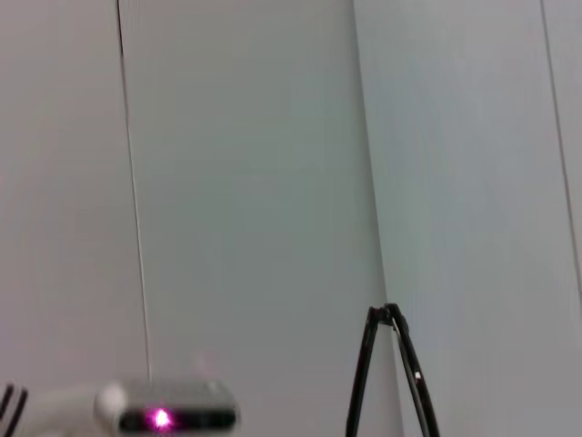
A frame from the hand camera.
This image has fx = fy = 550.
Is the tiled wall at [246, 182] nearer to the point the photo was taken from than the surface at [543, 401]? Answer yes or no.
no
